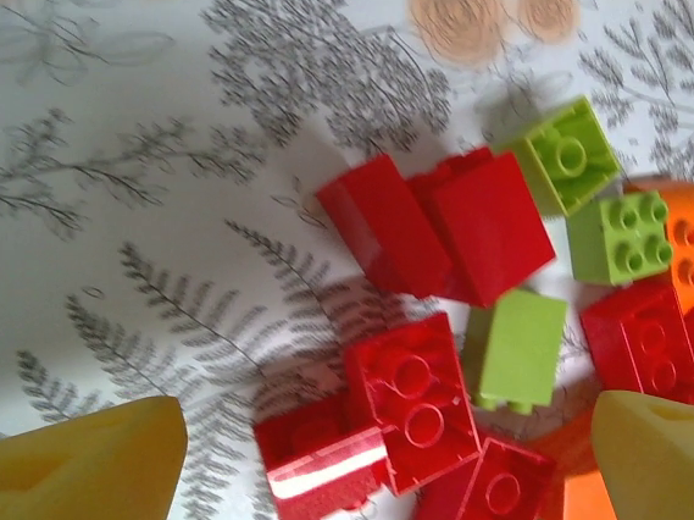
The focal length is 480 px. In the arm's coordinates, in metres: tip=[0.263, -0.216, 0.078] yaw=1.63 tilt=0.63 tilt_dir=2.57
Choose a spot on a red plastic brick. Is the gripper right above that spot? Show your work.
Red plastic brick: pixel (322, 454)
Going straight down, the gripper lands at: (308, 356)
Offset right in the picture ≈ -0.003 m
Offset up in the picture ≈ -0.020 m
Picture right, in the arm's axes = (cos(yaw), sin(yaw)) = (cos(1.63), sin(1.63)) = (-0.059, 0.998)
Picture up, in the arm's axes = (-sin(yaw), cos(yaw)) = (-0.998, -0.059)
Move = offset right × picture right + offset up × picture up = -0.003 × (-0.059, 0.998) + (-0.020) × (-0.998, -0.059) = (0.020, -0.002) m
Target = tip + move = (0.263, -0.216) + (0.020, -0.002) = (0.283, -0.218) m
Length of the move = √(0.020² + (-0.002)²) = 0.02010 m
Lined up (within 0.02 m)? 0.02010 ≥ 0.02, so no
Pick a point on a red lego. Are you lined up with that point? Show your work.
Red lego: pixel (404, 374)
Going straight down, the gripper lands at: (308, 356)
Offset right in the picture ≈ 0.025 m
Offset up in the picture ≈ -0.003 m
Picture right, in the arm's axes = (cos(yaw), sin(yaw)) = (cos(1.63), sin(1.63)) = (-0.059, 0.998)
Picture up, in the arm's axes = (-sin(yaw), cos(yaw)) = (-0.998, -0.059)
Move = offset right × picture right + offset up × picture up = 0.025 × (-0.059, 0.998) + (-0.003) × (-0.998, -0.059) = (0.002, 0.025) m
Target = tip + move = (0.263, -0.216) + (0.002, 0.025) = (0.265, -0.191) m
Length of the move = √(0.002² + 0.025²) = 0.025 m
Lined up (within 0.02 m)? 0.025 ≥ 0.02, so no
